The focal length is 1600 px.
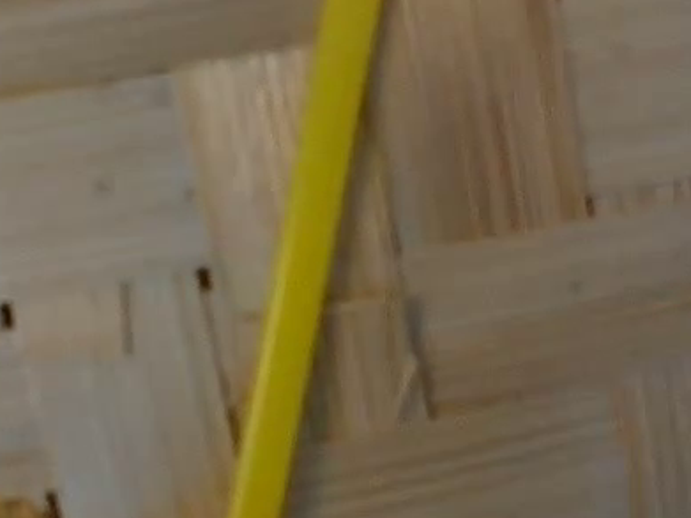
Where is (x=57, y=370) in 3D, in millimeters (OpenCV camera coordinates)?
(-22, 9, 123)

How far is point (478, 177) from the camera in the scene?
0.415 feet

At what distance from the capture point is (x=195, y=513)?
0.13m

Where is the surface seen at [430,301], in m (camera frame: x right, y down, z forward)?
(0.007, 0.003, 0.127)

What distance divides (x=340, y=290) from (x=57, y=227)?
0.02m

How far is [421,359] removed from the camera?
0.13 meters

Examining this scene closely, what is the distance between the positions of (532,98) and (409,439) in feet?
0.09

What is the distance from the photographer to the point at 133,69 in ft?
0.40

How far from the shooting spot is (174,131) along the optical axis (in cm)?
12.2

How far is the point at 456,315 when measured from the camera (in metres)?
0.13

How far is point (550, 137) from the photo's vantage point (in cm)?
12.7

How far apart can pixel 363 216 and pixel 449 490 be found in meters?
0.02

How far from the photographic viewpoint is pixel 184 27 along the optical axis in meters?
0.12

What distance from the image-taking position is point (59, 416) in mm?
124

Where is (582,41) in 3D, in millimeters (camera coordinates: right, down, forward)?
(18, -17, 127)

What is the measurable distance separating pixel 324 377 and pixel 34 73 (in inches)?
1.28

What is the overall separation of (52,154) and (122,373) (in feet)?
0.06

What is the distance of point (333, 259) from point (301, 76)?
0.047 ft
